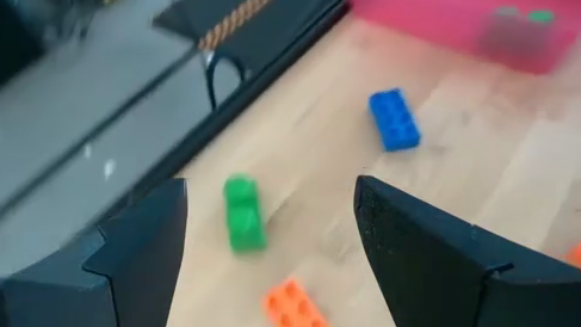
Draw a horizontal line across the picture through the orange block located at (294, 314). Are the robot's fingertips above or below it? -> Above
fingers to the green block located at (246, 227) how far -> About 0.229 meters
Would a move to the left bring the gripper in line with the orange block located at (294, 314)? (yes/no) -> No
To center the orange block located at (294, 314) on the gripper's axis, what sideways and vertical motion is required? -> Right by 0.034 meters, down by 0.171 meters
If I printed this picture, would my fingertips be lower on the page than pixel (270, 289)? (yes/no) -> No
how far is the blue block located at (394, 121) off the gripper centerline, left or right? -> Right by 0.146 meters
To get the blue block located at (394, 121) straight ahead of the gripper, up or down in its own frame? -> Down
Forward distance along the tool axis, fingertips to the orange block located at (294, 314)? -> About 0.125 meters
